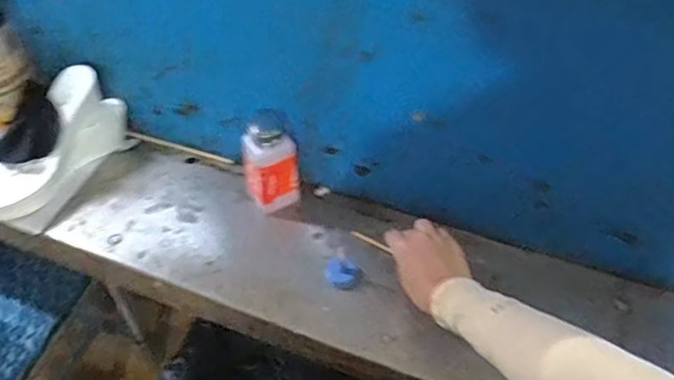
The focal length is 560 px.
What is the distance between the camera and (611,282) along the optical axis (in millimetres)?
681

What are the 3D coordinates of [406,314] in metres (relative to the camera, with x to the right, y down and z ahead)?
(0.075, 0.137, 0.642)

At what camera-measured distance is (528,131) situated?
60.2cm

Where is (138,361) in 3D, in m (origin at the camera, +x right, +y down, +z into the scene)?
(-0.510, 0.442, 1.418)

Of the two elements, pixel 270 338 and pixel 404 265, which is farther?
pixel 270 338

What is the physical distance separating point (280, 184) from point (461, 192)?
0.714 ft

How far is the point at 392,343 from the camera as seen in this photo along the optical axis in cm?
63.0

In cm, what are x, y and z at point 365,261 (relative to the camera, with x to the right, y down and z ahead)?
(3.3, 8.5, 68.9)

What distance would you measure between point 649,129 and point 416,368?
33.4 cm

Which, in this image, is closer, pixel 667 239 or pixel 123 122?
pixel 667 239

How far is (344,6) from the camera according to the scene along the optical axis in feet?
1.816

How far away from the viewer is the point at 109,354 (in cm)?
140.3

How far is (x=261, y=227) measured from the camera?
2.344 ft

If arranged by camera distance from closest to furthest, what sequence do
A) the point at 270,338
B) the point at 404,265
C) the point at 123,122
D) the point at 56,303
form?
1. the point at 404,265
2. the point at 270,338
3. the point at 123,122
4. the point at 56,303

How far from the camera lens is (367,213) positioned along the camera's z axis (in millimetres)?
743

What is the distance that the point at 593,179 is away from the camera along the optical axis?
2.095 feet

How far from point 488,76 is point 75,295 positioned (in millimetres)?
767

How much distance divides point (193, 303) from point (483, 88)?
0.414 meters

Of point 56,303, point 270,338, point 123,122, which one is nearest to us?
point 270,338

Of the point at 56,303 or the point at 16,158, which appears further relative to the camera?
the point at 56,303

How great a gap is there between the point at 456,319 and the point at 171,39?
1.439 feet

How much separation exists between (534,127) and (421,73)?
13.0 centimetres

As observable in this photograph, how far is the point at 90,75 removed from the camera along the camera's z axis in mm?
713
